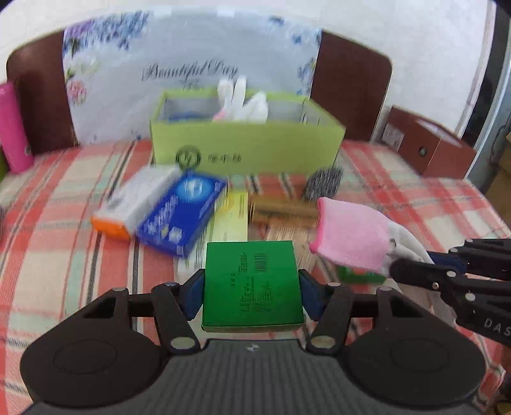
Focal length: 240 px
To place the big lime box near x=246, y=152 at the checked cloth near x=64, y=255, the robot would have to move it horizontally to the left in the image.
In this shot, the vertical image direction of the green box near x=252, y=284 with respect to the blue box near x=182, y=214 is down.
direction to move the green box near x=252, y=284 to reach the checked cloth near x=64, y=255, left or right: left
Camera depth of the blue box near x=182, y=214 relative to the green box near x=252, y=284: farther.
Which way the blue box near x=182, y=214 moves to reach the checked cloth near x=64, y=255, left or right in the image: left.
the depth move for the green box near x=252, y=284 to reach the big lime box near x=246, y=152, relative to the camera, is farther
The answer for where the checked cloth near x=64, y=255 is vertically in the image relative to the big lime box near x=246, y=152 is down.
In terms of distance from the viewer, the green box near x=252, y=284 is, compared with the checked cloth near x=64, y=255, closer.
